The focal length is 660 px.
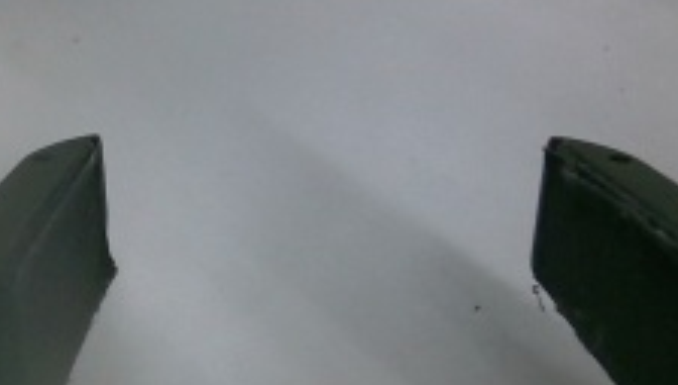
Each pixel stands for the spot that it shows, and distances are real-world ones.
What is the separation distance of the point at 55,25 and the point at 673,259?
17.4cm

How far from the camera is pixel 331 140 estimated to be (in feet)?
0.51

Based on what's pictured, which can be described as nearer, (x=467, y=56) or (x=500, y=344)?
(x=500, y=344)

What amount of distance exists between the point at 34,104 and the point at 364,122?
9.3 centimetres

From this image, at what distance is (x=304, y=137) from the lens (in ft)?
0.52

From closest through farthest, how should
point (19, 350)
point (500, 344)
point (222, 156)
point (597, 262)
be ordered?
point (19, 350) → point (597, 262) → point (500, 344) → point (222, 156)

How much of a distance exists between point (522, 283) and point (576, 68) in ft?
0.17

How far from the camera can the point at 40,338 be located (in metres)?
0.07

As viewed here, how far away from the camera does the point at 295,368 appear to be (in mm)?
135

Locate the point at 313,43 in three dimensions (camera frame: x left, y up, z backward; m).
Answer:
(0.007, 0.038, -0.169)

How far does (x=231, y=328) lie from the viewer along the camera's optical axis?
0.14m

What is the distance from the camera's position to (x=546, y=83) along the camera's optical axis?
0.15m

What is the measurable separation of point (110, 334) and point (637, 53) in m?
0.13

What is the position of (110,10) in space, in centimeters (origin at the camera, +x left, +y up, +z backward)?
(6.8, 5.4, -18.5)

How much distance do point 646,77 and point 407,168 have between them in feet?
0.18

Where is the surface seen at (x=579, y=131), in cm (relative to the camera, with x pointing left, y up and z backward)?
(-5.1, 1.3, -14.8)

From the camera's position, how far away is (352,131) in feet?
0.51

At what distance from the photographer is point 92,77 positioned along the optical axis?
17.6 centimetres

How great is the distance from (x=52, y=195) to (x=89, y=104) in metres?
0.10

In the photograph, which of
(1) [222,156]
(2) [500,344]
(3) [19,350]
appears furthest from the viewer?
(1) [222,156]

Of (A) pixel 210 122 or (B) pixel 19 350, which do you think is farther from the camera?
(A) pixel 210 122

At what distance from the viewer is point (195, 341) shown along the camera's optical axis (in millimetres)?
141
